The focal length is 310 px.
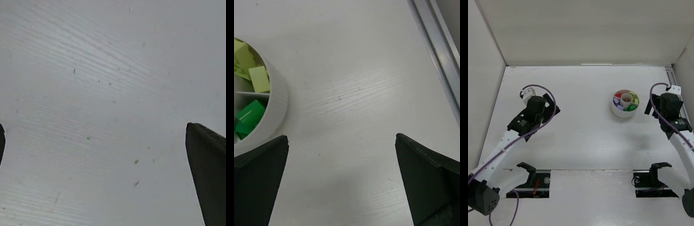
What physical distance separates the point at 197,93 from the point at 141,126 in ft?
0.300

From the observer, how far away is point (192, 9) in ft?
1.225

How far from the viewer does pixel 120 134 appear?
348 mm

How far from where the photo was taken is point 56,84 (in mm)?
305

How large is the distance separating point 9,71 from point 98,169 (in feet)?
0.467

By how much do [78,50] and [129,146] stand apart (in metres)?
0.125

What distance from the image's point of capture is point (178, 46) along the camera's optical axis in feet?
1.215

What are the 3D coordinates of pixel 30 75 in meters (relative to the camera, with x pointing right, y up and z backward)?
(-0.080, 0.036, -0.291)

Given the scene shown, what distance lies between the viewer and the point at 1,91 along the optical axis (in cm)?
28.1

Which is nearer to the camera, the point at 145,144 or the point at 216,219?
the point at 216,219

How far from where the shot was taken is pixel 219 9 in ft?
1.291

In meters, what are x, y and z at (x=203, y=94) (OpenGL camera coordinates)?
(0.118, 0.025, -0.399)

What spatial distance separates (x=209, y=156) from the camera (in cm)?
11.8

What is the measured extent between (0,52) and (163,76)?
18.7 cm

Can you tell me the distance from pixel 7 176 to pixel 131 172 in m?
0.140

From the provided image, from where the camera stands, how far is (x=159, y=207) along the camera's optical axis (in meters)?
0.390

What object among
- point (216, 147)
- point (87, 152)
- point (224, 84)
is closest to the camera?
point (216, 147)

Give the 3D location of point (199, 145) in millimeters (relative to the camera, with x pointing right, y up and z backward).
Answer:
(36, -14, -130)

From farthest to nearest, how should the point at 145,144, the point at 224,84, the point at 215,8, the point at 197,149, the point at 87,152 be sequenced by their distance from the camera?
the point at 224,84, the point at 215,8, the point at 145,144, the point at 87,152, the point at 197,149

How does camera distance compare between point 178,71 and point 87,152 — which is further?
point 178,71

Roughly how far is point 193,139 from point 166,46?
0.791 ft

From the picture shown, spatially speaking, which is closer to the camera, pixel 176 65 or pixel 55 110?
pixel 55 110

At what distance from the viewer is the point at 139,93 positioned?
35.3cm
